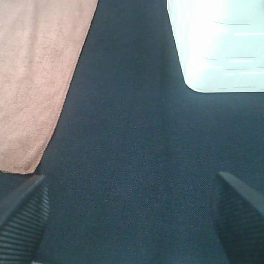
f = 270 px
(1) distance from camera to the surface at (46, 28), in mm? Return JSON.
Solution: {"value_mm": 559}
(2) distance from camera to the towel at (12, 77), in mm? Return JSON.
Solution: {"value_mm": 471}
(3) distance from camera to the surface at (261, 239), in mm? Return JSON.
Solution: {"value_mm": 83}
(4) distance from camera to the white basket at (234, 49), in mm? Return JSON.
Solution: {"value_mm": 388}
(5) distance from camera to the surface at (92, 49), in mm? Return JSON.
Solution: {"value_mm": 523}
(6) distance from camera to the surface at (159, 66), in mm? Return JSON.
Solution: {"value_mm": 501}
